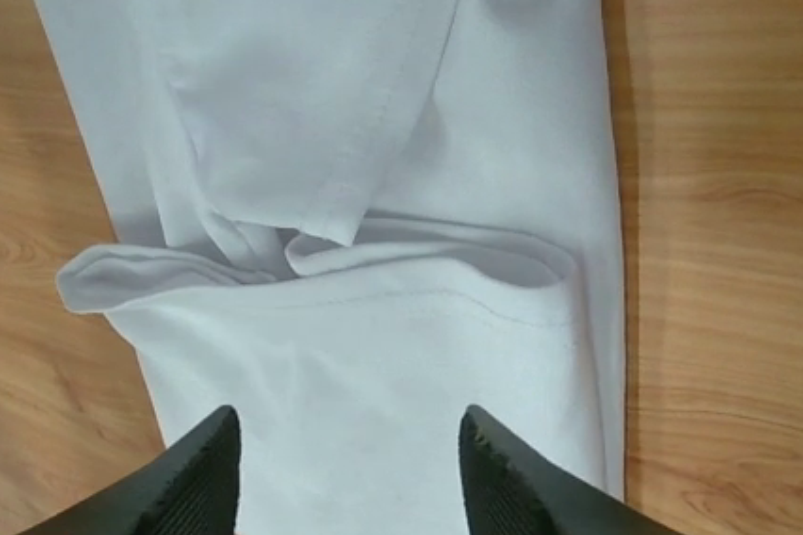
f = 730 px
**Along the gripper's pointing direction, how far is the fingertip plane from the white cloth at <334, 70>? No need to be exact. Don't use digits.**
Four inches.

